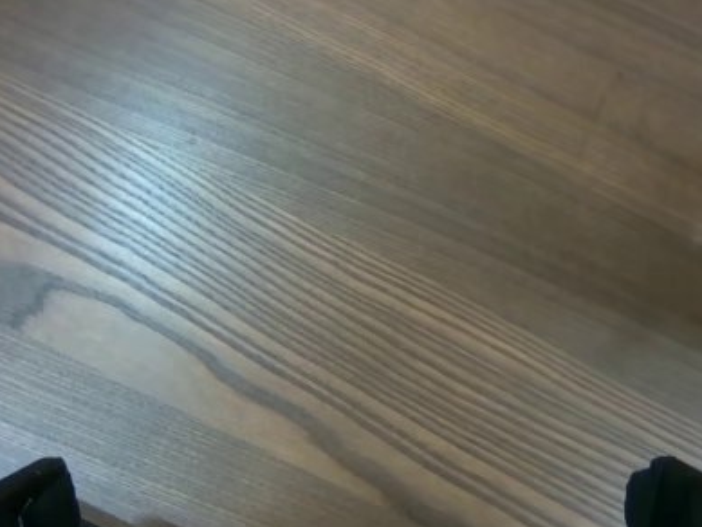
The point at (210, 309) has a depth from the camera of 39.4 cm.
The camera depth at the point at (278, 184) is 41.6 cm.
The point at (177, 65) lies at roughly 42.9 cm from the camera.
The camera is separated from the point at (369, 271) by 40.8 cm.
The point at (688, 273) lies at a distance from the point at (177, 65) of about 40.3 cm.
As the crow flies, the point at (369, 271) to the point at (210, 309) is 11.1 cm.
